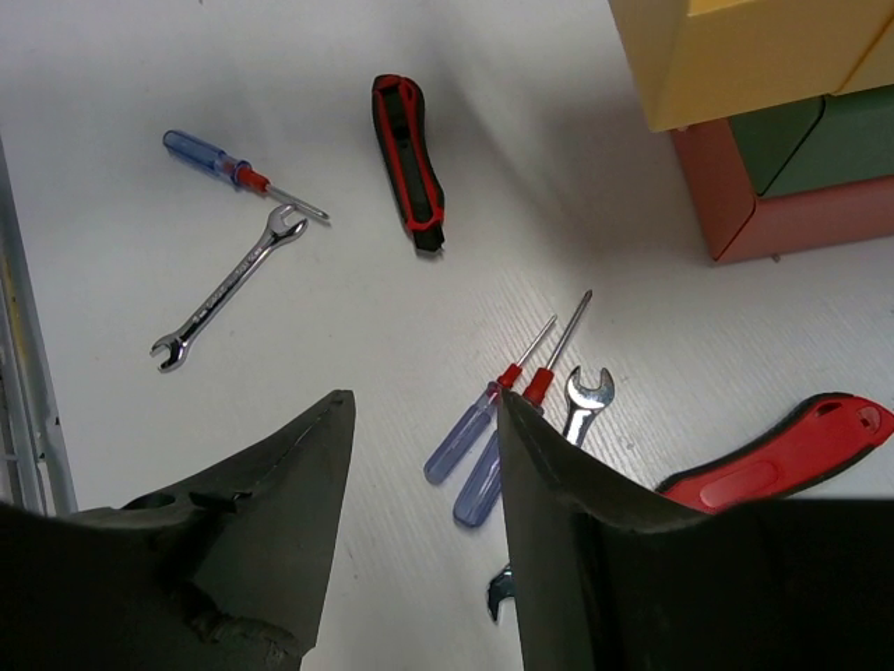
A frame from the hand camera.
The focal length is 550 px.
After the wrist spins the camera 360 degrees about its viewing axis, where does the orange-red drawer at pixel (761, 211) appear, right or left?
right
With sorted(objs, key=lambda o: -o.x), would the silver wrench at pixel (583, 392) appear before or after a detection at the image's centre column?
before
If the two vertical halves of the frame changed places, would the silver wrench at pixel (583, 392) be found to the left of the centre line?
yes
